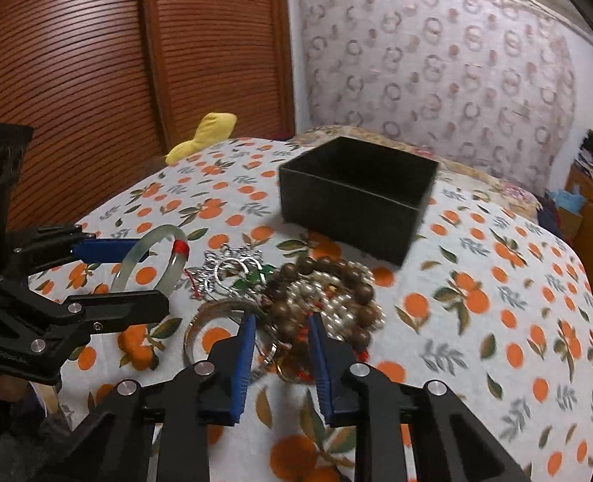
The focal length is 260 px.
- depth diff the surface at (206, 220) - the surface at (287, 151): -15.8 centimeters
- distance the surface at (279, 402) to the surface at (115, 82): 94.0 centimeters
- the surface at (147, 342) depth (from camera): 15.1 centimeters
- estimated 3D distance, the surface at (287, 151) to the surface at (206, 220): 22.2 centimeters
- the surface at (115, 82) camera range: 55.7 centimeters
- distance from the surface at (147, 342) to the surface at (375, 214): 19.5 centimeters
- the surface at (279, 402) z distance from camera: 12.5 centimeters
